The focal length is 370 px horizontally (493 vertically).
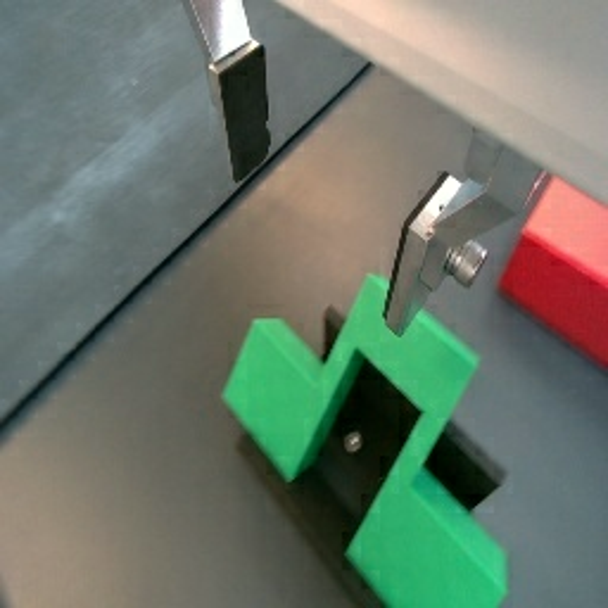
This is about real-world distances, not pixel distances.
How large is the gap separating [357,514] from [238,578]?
0.251 ft

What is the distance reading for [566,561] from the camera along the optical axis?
0.699ft

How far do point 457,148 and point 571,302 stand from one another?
0.162 metres

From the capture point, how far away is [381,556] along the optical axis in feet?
0.609

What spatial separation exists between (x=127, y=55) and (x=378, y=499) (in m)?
0.315

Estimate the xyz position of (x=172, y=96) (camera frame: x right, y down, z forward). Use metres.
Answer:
(-0.109, -0.135, 0.320)

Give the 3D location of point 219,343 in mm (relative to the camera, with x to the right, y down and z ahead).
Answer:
(-60, 23, 288)

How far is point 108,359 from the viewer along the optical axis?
0.287 m

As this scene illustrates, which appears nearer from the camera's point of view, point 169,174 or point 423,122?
point 169,174

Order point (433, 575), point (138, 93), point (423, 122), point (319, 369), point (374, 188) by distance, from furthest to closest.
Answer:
point (423, 122) > point (374, 188) > point (138, 93) > point (319, 369) > point (433, 575)

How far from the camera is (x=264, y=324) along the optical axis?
0.226 meters

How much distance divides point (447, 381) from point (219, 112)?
0.440 feet

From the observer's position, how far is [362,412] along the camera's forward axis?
0.251m

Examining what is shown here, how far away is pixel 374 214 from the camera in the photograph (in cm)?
33.3

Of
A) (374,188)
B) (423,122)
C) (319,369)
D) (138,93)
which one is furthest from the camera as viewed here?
(423,122)

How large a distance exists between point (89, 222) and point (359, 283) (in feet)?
0.717

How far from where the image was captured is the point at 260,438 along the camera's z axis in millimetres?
222

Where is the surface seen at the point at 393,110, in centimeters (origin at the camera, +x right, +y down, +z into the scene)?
(10.2, -15.4, 39.2)

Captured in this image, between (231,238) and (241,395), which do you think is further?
(231,238)

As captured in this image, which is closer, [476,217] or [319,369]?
[476,217]

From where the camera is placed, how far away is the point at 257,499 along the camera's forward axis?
238 mm

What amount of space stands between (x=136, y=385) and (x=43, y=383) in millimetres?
74

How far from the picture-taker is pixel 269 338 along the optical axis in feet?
0.720
